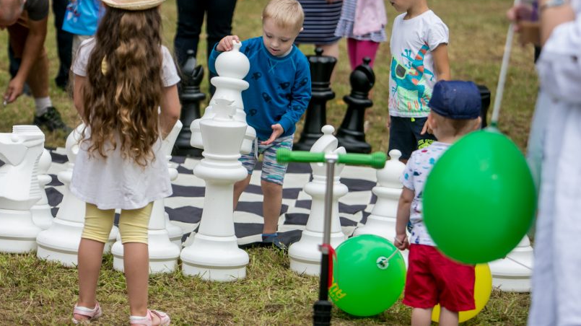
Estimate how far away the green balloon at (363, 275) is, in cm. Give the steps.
Opposite edges: (368, 234), (368, 317)
Physical size: about 28.1 cm
Size in the image = 317 - 234 = 83 px
Focal length: about 1770 px
Depth = focal length * physical size / size in the image = 1770 * 28.1 / 83 = 599.2 cm
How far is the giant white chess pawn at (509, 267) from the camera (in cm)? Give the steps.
Opposite edges: (526, 235), (526, 292)
Physical size: about 22.1 cm
Size in the image = 292 - 235 = 57 px
Depth = focal length * physical size / size in the image = 1770 * 22.1 / 57 = 686.3 cm
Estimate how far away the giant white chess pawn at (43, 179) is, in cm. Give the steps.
Opposite edges: (44, 148), (46, 228)
Physical size: about 33.4 cm
Size in the image = sqrt((46 - 44)^2 + (228 - 148)^2) = 80 px
Depth = focal length * physical size / size in the image = 1770 * 33.4 / 80 = 739.0 cm
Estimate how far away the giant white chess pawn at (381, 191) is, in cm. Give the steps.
Opposite edges: (393, 149), (376, 235)
Physical size: about 34.2 cm
Size in the image = sqrt((393 - 376)^2 + (235 - 149)^2) = 88 px
Depth = focal length * physical size / size in the image = 1770 * 34.2 / 88 = 687.9 cm
